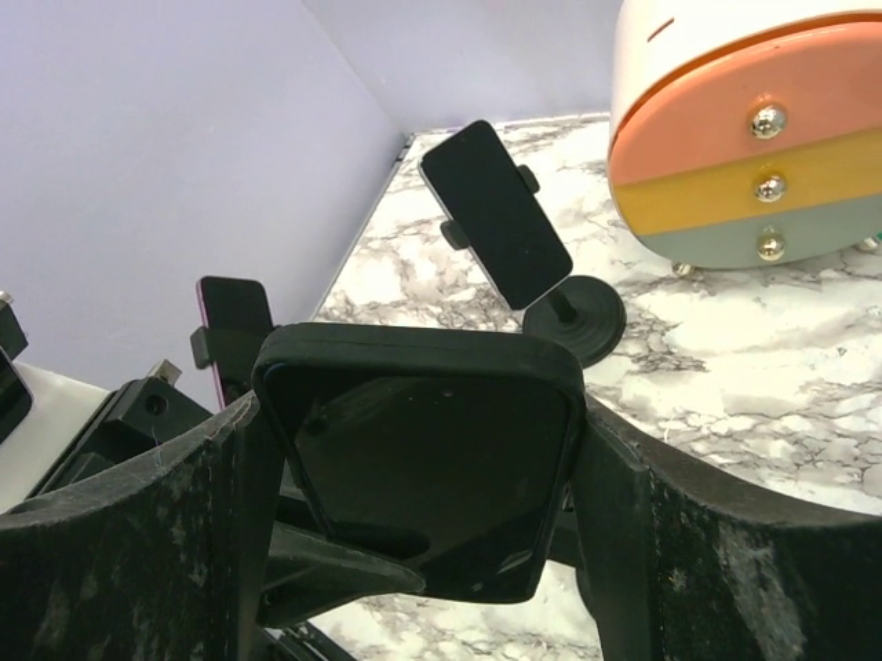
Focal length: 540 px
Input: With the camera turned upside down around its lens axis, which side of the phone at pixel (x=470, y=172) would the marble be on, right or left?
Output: Left.
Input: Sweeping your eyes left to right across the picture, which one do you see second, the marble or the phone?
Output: The marble.
